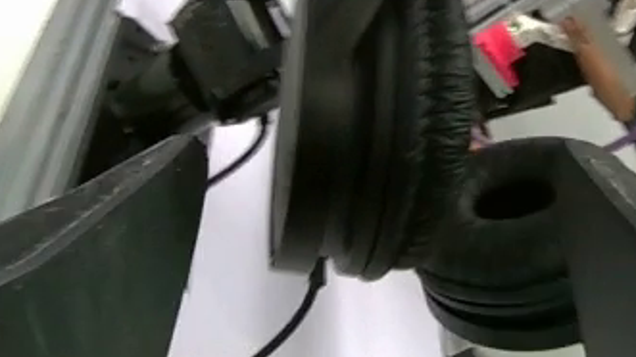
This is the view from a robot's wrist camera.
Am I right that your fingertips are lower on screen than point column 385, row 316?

no

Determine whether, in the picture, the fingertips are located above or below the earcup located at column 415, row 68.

below

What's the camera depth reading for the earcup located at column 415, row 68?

182 mm

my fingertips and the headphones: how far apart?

38 mm

